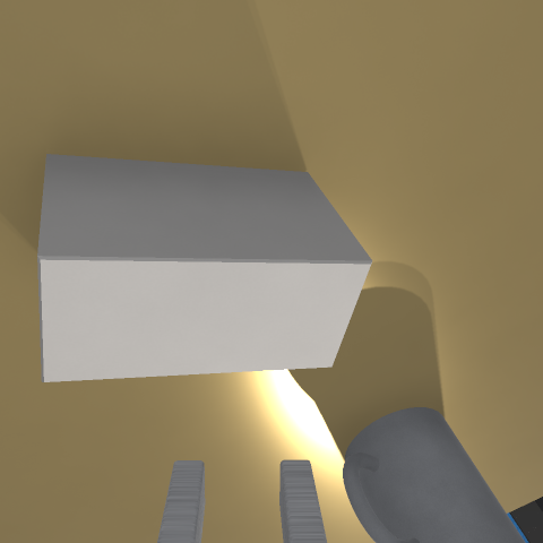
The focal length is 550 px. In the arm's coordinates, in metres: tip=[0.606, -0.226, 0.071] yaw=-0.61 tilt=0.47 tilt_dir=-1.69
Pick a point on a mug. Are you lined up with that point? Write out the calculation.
Mug: at (421, 484)
Where the gripper would land: (199, 319)
Gap right in the picture: about 0.130 m
Gap up in the picture: about -0.180 m
Picture right, in the arm's axes = (cos(yaw), sin(yaw)) = (cos(-0.61), sin(-0.61)) = (0.820, -0.573)
Picture up, in the arm's axes = (-sin(yaw), cos(yaw)) = (0.573, 0.820)
Move = gap right * picture right + gap up * picture up = 0.130 * (0.820, -0.573) + (-0.180) * (0.573, 0.820) = (0.003, -0.222) m
New position = tip + move = (0.606, -0.226) + (0.003, -0.222) = (0.609, -0.448) m
Length of the move = sqrt(0.003^2 + (-0.222)^2) = 0.222 m
Lined up (within 0.02 m)? 0.222 >= 0.02, so no
